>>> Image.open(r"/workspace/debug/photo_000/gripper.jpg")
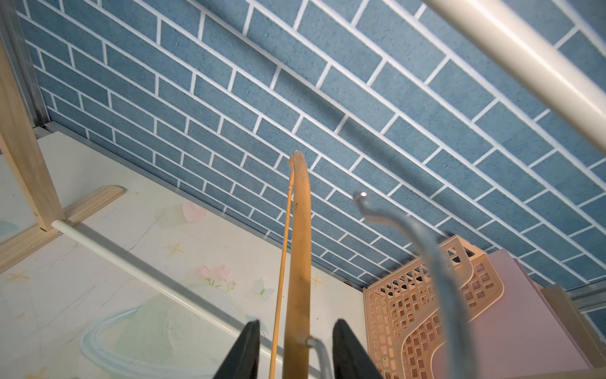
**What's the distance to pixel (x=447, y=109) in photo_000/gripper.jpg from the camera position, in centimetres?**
30.2 centimetres

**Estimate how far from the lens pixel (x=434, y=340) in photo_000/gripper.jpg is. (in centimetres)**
42.1 centimetres

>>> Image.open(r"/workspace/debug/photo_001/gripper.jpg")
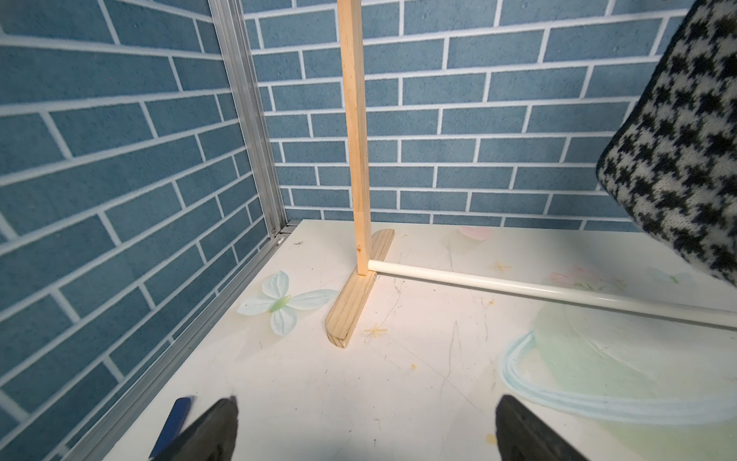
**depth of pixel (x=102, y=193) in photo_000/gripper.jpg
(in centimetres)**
40.9 centimetres

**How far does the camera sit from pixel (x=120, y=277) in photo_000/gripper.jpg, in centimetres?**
35.2 centimetres

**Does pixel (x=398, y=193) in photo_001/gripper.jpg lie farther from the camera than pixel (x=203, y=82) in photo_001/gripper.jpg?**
Yes

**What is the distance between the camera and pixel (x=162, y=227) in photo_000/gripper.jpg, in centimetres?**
43.2 centimetres

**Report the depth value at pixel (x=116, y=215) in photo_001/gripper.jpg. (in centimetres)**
27.6 centimetres

